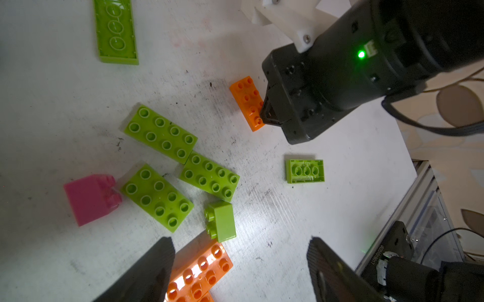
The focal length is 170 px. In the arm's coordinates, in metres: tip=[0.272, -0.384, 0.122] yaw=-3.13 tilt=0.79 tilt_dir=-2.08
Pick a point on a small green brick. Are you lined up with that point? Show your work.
Small green brick: at (221, 220)
Going straight down, the gripper lands at: (199, 216)
Error right in the picture ≈ 0.014 m
Error up in the picture ≈ 0.000 m
Picture right, in the arm's axes = (cos(yaw), sin(yaw)) = (cos(-3.13), sin(-3.13)) = (-1.000, -0.012)
Picture up, in the arm's axes = (-sin(yaw), cos(yaw)) = (0.012, -1.000)
Move = error right * picture right + error up * picture up = 0.014 * (-1.000, -0.012) + 0.000 * (0.012, -1.000) = (-0.014, 0.000) m
Target = tip + move = (0.272, -0.384) + (-0.014, 0.000) = (0.258, -0.384) m
Length of the move = sqrt((-0.014)^2 + 0.000^2) = 0.014 m
Lined up (within 0.02 m)? 0.014 < 0.02, so yes
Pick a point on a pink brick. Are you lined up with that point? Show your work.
Pink brick: at (91, 198)
Going straight down, the gripper lands at: (199, 216)
Error right in the picture ≈ -0.088 m
Error up in the picture ≈ 0.023 m
Picture right, in the arm's axes = (cos(yaw), sin(yaw)) = (cos(-3.13), sin(-3.13)) = (-1.000, -0.012)
Picture up, in the arm's axes = (-sin(yaw), cos(yaw)) = (0.012, -1.000)
Move = error right * picture right + error up * picture up = -0.088 * (-1.000, -0.012) + 0.023 * (0.012, -1.000) = (0.088, -0.022) m
Target = tip + move = (0.272, -0.384) + (0.088, -0.022) = (0.360, -0.406) m
Length of the move = sqrt(0.088^2 + (-0.022)^2) = 0.091 m
Lined up (within 0.02 m)? 0.091 >= 0.02, so no
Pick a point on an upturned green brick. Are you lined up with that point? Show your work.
Upturned green brick: at (305, 171)
Going straight down, the gripper lands at: (199, 216)
Error right in the picture ≈ 0.148 m
Error up in the picture ≈ 0.049 m
Picture right, in the arm's axes = (cos(yaw), sin(yaw)) = (cos(-3.13), sin(-3.13)) = (-1.000, -0.012)
Picture up, in the arm's axes = (-sin(yaw), cos(yaw)) = (0.012, -1.000)
Move = error right * picture right + error up * picture up = 0.148 * (-1.000, -0.012) + 0.049 * (0.012, -1.000) = (-0.147, -0.051) m
Target = tip + move = (0.272, -0.384) + (-0.147, -0.051) = (0.125, -0.435) m
Length of the move = sqrt((-0.147)^2 + (-0.051)^2) = 0.156 m
Lined up (within 0.02 m)? 0.156 >= 0.02, so no
